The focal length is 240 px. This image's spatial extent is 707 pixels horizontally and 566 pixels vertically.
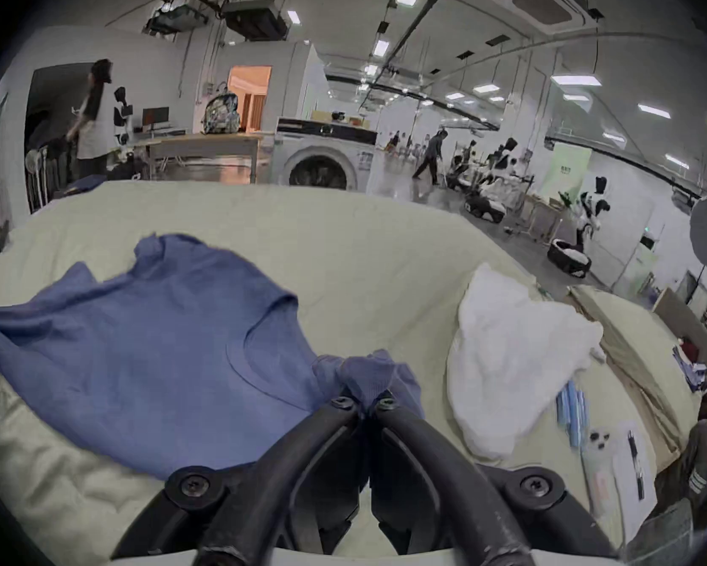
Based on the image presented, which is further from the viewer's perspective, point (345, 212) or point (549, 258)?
point (549, 258)

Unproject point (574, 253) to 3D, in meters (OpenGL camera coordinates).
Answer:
(3.153, 0.424, -2.459)

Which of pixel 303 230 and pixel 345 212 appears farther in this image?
pixel 345 212

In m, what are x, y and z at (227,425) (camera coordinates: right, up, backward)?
(-0.101, -0.112, -0.153)

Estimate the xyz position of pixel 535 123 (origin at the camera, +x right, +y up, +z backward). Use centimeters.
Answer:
(461.8, 413.0, -409.6)

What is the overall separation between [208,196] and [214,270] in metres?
0.473

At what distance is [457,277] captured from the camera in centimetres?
46.9

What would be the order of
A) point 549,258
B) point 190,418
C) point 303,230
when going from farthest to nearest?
point 549,258 → point 303,230 → point 190,418

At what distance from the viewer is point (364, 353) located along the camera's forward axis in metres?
0.277

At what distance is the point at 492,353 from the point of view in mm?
271

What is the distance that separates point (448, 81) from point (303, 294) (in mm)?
8486

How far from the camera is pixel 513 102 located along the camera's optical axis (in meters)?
4.157

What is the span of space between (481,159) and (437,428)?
710.5cm

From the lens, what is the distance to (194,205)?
0.560 m

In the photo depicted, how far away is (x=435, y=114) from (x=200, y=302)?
307.10 inches

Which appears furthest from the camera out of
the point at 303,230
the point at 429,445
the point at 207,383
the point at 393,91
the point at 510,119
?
the point at 393,91

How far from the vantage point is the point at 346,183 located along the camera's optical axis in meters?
1.376

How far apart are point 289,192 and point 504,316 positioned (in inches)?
28.40

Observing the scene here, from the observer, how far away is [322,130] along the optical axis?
3.810 ft

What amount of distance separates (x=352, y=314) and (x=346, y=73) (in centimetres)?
816.8

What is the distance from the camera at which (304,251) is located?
0.446 metres

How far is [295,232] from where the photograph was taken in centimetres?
50.3

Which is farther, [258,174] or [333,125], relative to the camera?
[258,174]
